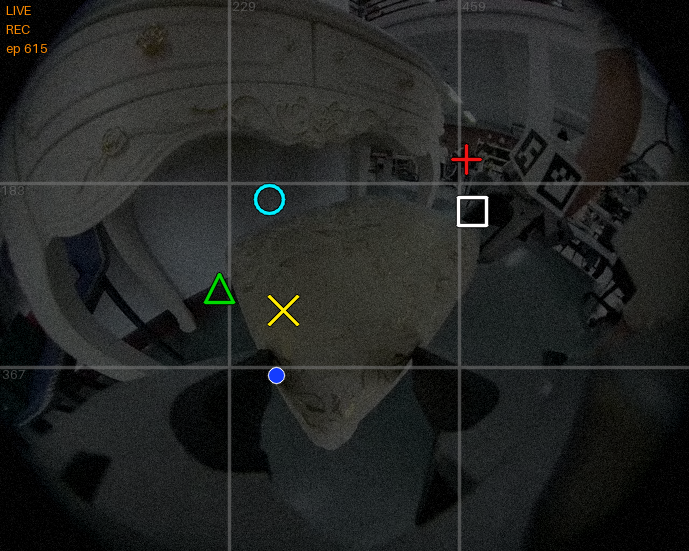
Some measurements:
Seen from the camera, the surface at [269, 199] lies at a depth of 56.5 centimeters.
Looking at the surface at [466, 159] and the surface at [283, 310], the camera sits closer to the surface at [283, 310].
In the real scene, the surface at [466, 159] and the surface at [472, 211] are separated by 516.2 centimeters, point to point.
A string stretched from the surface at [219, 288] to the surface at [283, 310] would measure 68.2 centimeters.
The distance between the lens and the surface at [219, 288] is 57.1 centimeters.
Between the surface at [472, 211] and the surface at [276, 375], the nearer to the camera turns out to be the surface at [276, 375].
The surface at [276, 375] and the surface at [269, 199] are 64.4 centimeters apart.
